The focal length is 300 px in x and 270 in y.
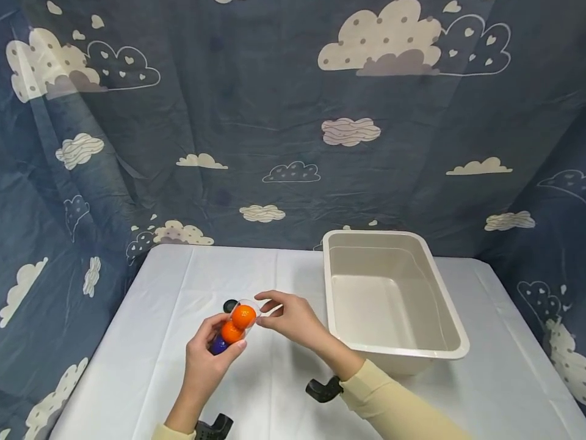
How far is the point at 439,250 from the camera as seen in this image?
88.3 centimetres

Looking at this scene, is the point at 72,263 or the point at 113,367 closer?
the point at 72,263

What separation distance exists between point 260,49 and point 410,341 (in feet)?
2.38

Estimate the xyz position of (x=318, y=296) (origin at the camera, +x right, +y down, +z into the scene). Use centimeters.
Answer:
(6.3, 22.2, 79.7)

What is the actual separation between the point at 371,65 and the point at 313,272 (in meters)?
0.56

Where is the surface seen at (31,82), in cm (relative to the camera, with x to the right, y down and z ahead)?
(-45.9, -27.2, 45.7)

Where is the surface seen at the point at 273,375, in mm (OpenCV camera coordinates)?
(-43, 368, 631)

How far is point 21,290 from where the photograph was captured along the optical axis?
1.290 ft

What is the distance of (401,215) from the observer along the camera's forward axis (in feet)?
2.61

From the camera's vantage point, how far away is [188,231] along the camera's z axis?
87.1 cm

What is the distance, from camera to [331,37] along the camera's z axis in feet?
1.69

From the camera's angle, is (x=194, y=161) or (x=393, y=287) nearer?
(x=194, y=161)

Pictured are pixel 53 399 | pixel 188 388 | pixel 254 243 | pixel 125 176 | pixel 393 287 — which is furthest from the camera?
pixel 254 243

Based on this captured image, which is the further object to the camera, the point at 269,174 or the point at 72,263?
the point at 269,174

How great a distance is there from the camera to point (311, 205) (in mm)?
795

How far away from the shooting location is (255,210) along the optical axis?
80.1 cm

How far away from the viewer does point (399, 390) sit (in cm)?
45.5

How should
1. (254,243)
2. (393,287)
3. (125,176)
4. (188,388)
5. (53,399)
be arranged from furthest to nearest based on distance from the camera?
(254,243), (393,287), (125,176), (53,399), (188,388)

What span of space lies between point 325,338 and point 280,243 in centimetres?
44.3

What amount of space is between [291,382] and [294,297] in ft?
0.78

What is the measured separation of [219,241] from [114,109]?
0.49 m

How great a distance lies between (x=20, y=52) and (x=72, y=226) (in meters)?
0.35

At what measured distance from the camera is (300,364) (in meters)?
0.65
